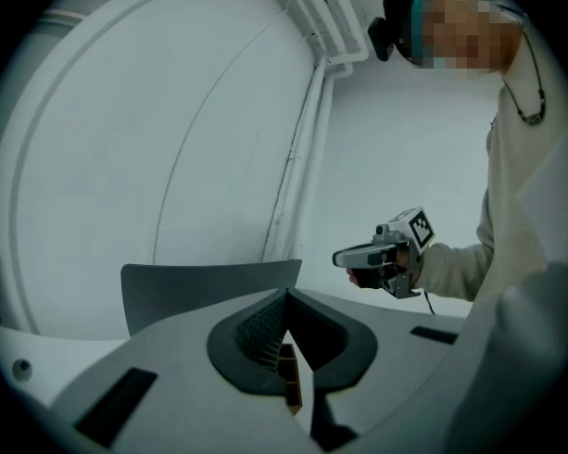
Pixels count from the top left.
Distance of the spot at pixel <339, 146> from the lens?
108.6cm
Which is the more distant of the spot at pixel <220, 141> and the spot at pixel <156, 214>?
the spot at pixel <220, 141>
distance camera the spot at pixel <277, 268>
66.1cm
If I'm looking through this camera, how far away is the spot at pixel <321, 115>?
92.9cm
